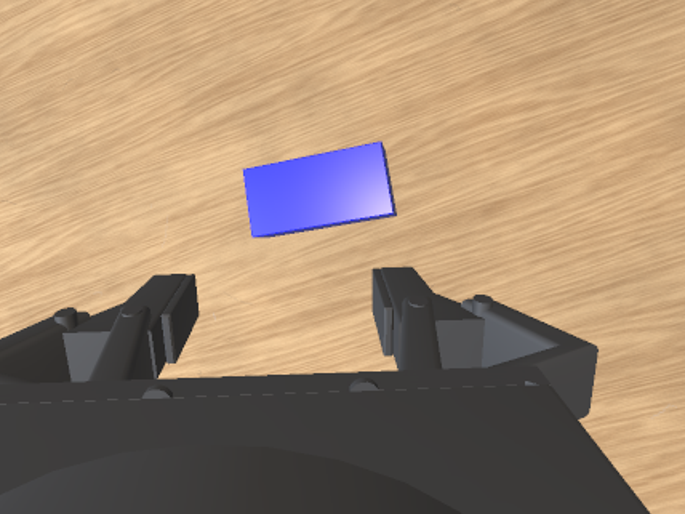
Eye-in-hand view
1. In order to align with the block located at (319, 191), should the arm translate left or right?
Right.
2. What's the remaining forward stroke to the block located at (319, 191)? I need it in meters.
0.072 m.
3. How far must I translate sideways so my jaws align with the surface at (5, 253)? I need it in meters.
0.167 m left.
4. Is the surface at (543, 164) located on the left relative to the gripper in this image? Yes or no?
No.
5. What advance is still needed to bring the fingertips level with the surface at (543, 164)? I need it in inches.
3.0 in.
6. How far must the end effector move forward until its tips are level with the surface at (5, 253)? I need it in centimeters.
12.5 cm.
